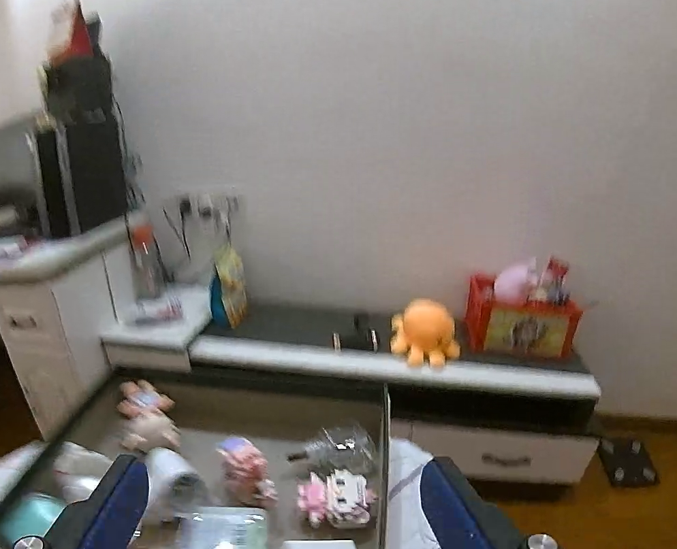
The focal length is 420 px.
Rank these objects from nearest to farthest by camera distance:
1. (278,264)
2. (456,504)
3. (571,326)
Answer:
(456,504) → (571,326) → (278,264)

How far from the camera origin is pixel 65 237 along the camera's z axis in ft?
3.488

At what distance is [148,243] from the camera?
1283mm

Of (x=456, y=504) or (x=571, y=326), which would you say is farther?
(x=571, y=326)

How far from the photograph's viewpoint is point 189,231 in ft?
4.437

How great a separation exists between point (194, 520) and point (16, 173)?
1544mm

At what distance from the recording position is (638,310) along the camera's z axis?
49.05 inches

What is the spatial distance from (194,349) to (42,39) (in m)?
1.412

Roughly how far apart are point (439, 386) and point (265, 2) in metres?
1.220

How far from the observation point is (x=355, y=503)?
0.888ft

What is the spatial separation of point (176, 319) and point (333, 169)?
0.652 m

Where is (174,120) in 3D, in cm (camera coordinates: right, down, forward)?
(-51.6, -53.0, 125.3)

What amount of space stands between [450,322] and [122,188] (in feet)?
3.602

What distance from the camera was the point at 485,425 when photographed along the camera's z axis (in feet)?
3.318

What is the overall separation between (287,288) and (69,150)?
0.826 meters

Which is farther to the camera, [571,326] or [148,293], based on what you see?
[148,293]

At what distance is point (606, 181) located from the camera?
3.740 ft

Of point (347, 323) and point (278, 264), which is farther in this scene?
point (278, 264)

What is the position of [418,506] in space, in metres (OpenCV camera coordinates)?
(0.069, 0.180, 0.295)

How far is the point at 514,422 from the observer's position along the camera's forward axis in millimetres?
1023

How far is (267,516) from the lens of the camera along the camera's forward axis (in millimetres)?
266

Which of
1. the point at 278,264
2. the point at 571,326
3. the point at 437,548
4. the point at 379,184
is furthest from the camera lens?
the point at 278,264

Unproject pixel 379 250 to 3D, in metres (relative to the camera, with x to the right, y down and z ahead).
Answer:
(0.129, -0.076, 1.318)
